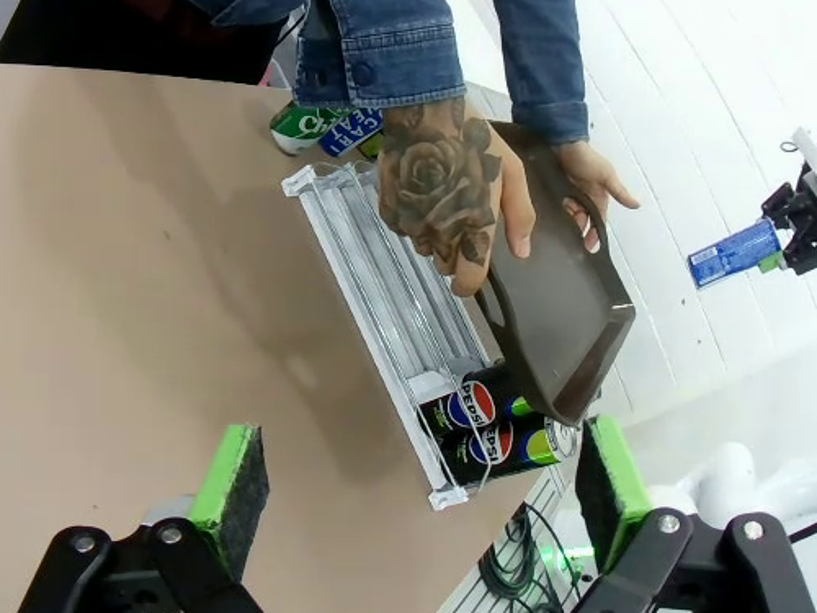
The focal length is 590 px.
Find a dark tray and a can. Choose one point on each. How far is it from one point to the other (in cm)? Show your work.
Dark tray: pixel (558, 309), depth ~ 59.0 cm
Can: pixel (296, 128), depth ~ 61.5 cm
Gap across the image ~ 33.4 cm
Depth gap = 61.5 - 59.0 = 2.5 cm
Distance = sqrt(gap across the image**2 + depth gap**2) = sqrt(33.4**2 + 2.5**2) = 33.5 cm
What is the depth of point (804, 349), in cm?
146.0
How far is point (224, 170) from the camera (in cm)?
55.8
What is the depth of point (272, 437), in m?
0.466
